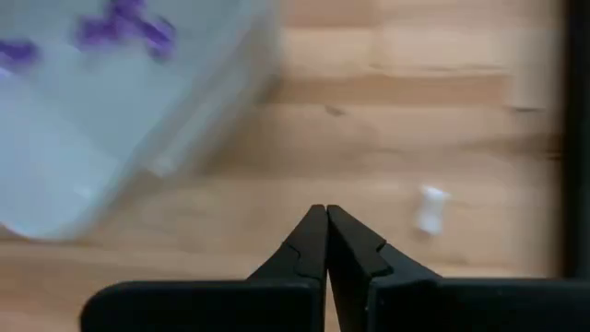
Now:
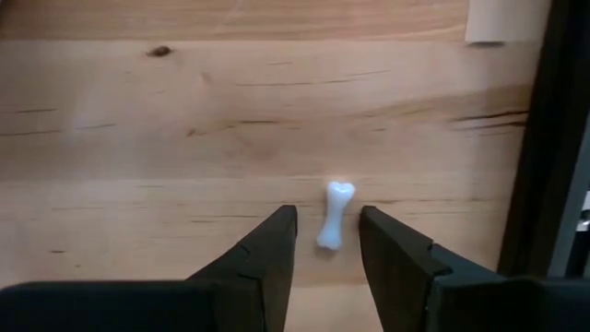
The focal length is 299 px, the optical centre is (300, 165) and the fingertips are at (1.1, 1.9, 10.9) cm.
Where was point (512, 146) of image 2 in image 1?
[553, 172]
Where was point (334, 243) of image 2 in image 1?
[430, 229]
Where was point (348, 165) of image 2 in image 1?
[436, 177]
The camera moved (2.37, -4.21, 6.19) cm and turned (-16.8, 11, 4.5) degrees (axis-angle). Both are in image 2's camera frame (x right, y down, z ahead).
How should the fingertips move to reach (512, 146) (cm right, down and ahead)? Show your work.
Same point in image 1: (553, 172)
Lens distortion: small
Corrected for the turn = (553, 172) rotated by (16.8, -11, -4.5) degrees = (472, 71)
Shift in y = 71 - 146 = -75 px
Pixels from centre = 71 - 165 = -94 px
Depth = (focal length · move down - pixels from centre · move ahead) / shift = (299 · (-4.21) - (-94) · 6.19) / (-75) = (-1258.79 - (-581.86)) / (-75) = -676.93 / (-75) = 9.0 cm
Right of the camera = (x - centre x) · depth / focal length = (512 - 300) · 9.0 / 299 = 6.4 cm
Down from the camera = (y - centre y) · depth / focal length = (146 - 165) · 9.0 / 299 = -0.6 cm
Offset = (right, down, depth) - fingertips = (6.4, -0.6, 9.0) - (1.1, 1.9, 10.9) = (5.3, -2.5, -1.9) cm
Between the fingers? no
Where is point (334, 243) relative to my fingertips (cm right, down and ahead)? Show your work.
Same point in image 1: (430, 229)
Lens distortion: small
Corrected for the turn = (430, 229) rotated by (16.8, -11, -4.5) degrees = (366, 132)
Shift in y = 132 - 243 = -111 px
Pixels from centre = 132 - 165 = -33 px
Depth = (focal length · move down - pixels from centre · move ahead) / shift = (299 · (-4.21) - (-33) · 6.19) / (-111) = (-1258.79 - (-204.27)) / (-111) = -1054.52 / (-111) = 9.5 cm
Right of the camera = (x - centre x) · depth / focal length = (334 - 300) · 9.5 / 299 = 1.1 cm
Down from the camera = (y - centre y) · depth / focal length = (243 - 165) · 9.5 / 299 = 2.5 cm
Offset = (right, down, depth) - fingertips = (1.1, 2.5, 9.5) - (1.1, 1.9, 10.9) = (0.0, 0.6, -1.4) cm
Between the fingers? yes
